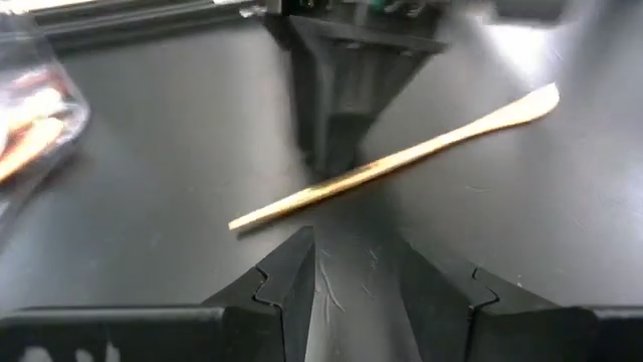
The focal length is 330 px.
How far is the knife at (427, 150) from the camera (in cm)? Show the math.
Physical span ≈ 20.2 cm
Endpoints: (236, 233), (559, 94)
Span in the image = √((559 - 236)² + (233 - 94)²) = 352 px
Depth = focal length × physical span / span in the image = 330 × 20.2 / 352 = 18.9 cm
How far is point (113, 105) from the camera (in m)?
0.243
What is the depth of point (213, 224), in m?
0.166
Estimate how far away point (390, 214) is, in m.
0.157
